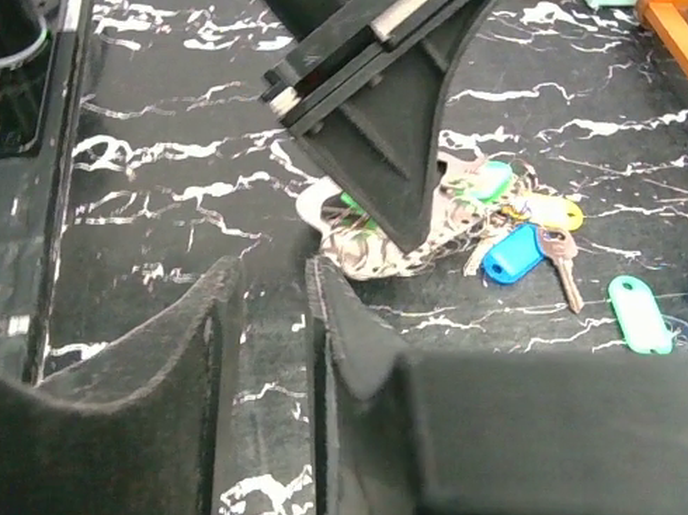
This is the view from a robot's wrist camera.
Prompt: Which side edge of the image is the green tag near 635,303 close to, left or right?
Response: right

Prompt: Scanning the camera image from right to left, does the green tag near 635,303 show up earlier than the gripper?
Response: yes

